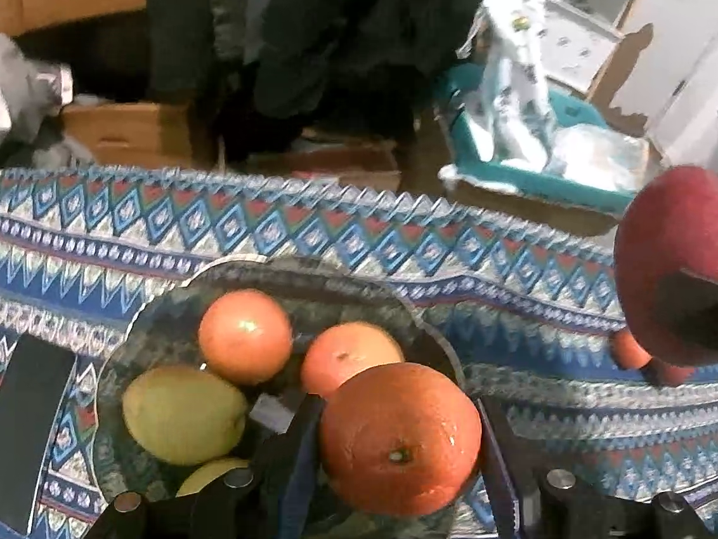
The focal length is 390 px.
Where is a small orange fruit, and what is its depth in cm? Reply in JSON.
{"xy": [341, 352], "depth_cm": 23.3}
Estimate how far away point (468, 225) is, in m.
0.347
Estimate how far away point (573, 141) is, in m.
0.538
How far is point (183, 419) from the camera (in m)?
0.189
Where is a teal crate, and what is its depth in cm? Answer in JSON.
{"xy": [464, 77], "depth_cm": 55.2}
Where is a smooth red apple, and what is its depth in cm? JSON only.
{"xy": [686, 219], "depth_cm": 9.8}
